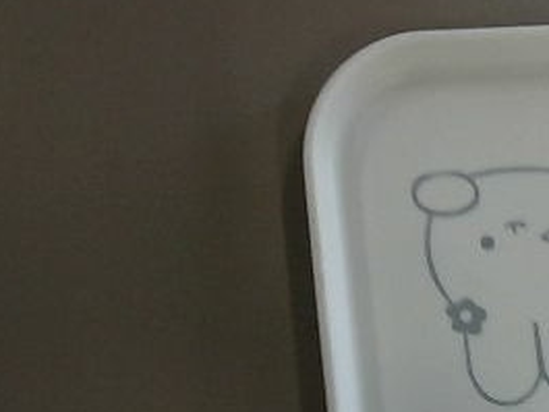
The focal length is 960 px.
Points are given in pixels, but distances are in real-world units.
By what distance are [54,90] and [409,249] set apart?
10.3 cm

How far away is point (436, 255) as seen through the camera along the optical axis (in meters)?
0.256

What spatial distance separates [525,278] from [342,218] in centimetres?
5.2

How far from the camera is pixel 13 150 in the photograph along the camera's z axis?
26.4 cm

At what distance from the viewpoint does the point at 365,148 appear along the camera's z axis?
260 mm

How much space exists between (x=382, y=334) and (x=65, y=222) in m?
0.087

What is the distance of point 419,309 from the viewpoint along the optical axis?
0.253m

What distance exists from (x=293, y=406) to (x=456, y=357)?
45 millimetres

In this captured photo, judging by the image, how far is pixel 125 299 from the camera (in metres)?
0.256

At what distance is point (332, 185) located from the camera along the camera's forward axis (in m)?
0.255

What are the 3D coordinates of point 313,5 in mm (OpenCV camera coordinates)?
(11, -56, 271)

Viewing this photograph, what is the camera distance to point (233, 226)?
259 millimetres

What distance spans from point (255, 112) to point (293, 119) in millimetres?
10

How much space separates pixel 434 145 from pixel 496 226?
28 mm

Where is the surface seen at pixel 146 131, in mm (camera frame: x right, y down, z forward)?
(-34, -20, 265)

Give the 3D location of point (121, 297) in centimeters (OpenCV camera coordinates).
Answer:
(-3.9, 2.3, 25.6)

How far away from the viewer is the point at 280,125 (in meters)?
0.265

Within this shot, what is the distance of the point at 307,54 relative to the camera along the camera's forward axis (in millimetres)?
268
